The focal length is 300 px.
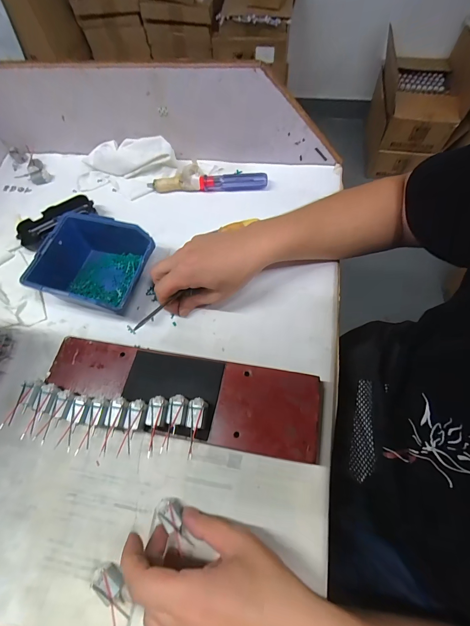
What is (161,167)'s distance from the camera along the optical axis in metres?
0.475

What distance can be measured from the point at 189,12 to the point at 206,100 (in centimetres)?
99.9

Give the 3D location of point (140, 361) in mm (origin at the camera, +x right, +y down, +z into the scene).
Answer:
(-104, 53, 329)

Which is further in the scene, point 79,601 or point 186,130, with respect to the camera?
point 186,130

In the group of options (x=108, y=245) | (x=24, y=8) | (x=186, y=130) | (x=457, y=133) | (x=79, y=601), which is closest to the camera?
(x=79, y=601)

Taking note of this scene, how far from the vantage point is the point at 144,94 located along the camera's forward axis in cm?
41.7

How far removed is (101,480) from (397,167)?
5.676 feet

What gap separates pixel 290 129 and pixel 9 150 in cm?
48.0

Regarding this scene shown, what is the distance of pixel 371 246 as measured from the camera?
1.245 ft

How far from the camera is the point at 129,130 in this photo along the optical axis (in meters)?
0.478

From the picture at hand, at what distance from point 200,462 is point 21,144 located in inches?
23.22

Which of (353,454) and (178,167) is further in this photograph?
(178,167)

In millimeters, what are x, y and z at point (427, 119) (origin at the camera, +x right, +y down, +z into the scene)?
(817, -821, 1280)

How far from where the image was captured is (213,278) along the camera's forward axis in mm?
326

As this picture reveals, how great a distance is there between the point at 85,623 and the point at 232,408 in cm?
21.6

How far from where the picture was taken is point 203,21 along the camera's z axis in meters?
1.078

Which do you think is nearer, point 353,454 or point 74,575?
point 74,575

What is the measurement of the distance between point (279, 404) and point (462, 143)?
1662mm

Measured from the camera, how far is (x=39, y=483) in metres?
0.309

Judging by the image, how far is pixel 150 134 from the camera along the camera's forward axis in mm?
476

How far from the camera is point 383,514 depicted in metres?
0.335

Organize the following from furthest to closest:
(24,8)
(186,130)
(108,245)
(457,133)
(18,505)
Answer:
(457,133), (24,8), (186,130), (108,245), (18,505)

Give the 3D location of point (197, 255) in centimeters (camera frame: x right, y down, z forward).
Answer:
(-4.0, -6.2, 32.4)
